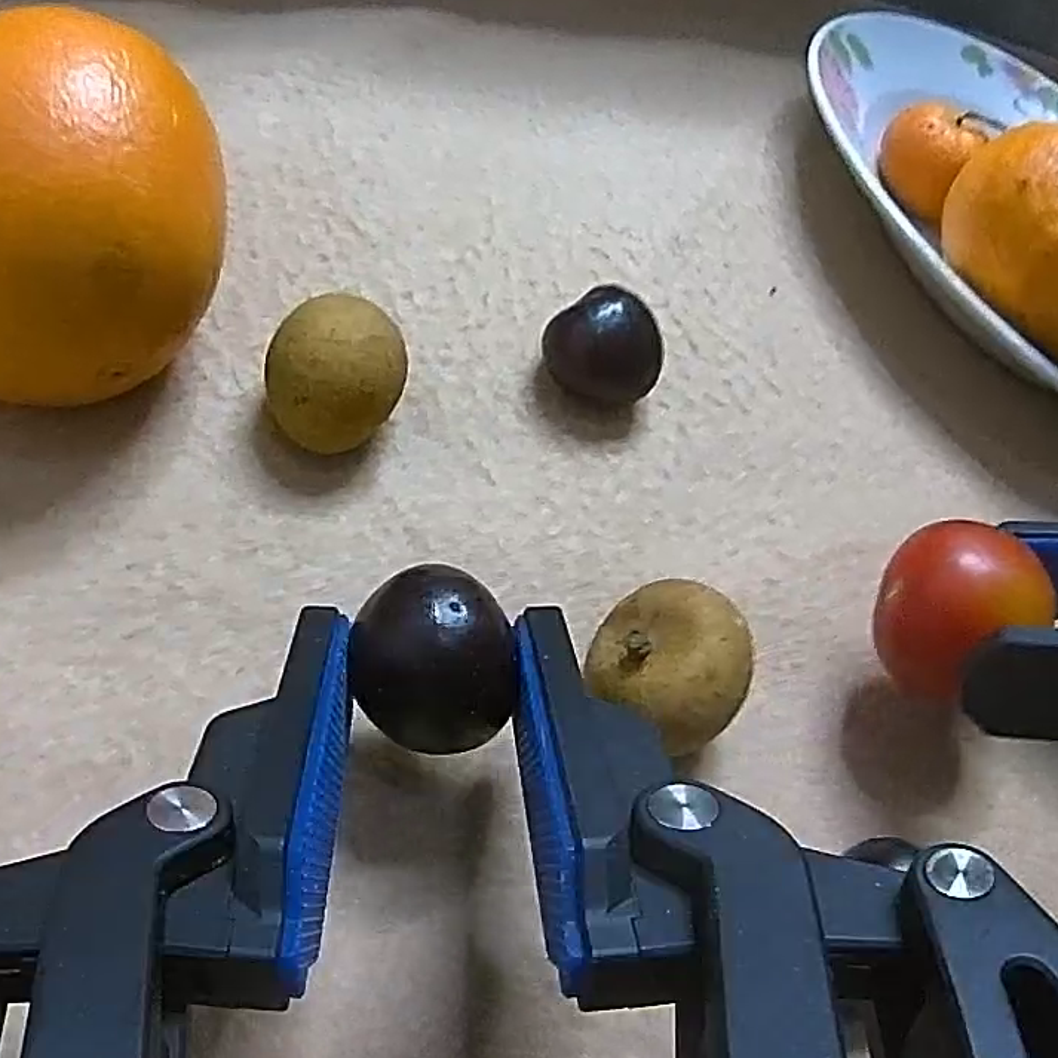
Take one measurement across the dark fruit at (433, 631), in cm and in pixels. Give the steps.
Physical size ≈ 2.5 cm
Opposite edges: (433, 564), (433, 754)
Size in the image = 754 - 564 = 190 px
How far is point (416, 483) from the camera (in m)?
0.159
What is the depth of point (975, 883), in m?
0.062
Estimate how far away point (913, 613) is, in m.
0.128
